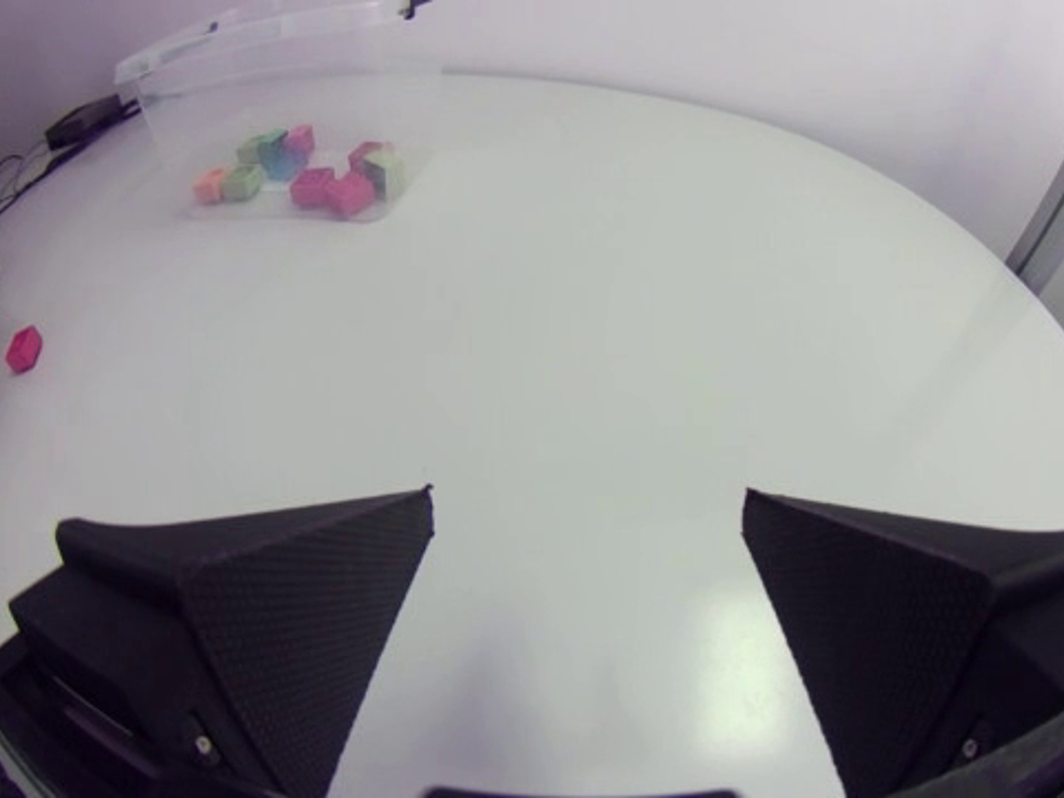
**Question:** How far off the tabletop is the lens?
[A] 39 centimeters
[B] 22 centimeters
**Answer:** [B] 22 centimeters

